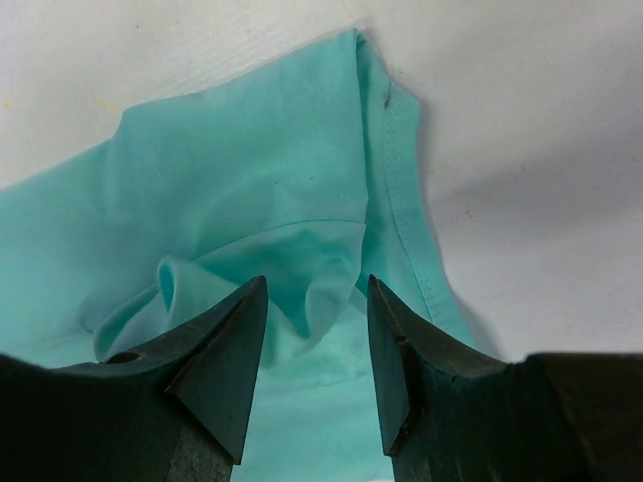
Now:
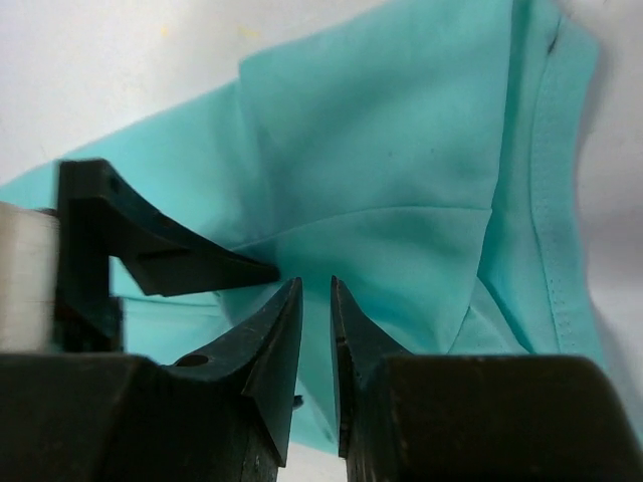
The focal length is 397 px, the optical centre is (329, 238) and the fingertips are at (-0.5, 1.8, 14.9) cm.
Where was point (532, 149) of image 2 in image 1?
[387, 180]
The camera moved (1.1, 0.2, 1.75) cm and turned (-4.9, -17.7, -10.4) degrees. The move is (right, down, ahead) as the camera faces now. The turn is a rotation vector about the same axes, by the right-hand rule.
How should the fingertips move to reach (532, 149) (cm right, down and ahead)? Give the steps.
Match in image 1: (387, 180)
Lens distortion: small, but the shift is too small to rely on once the turn is undone
Depth by eye ≈ 14.9 cm
Right of the camera = (x - centre x) × depth / focal length = (532 - 329) × 14.9 / 397 = 7.6 cm
Down from the camera = (y - centre y) × depth / focal length = (149 - 238) × 14.9 / 397 = -3.3 cm
From the fingertips = (right, down, depth) - fingertips = (7.6, -3.3, 14.9) - (-0.5, 1.8, 14.9) = (8.1, -5.1, 0.0) cm
Would closing now pinch that exact spot? no
